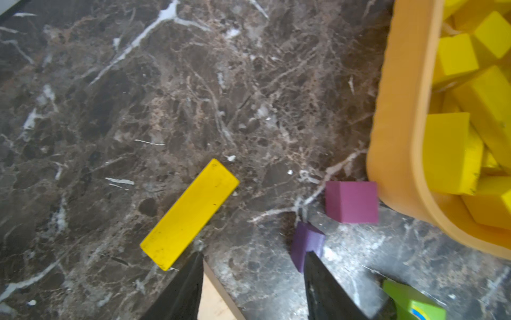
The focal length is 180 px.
Determine the physical width of the yellow bar at (167, 240).
[A] 3.0 centimetres
[B] 1.8 centimetres
[C] 1.1 centimetres
Answer: A
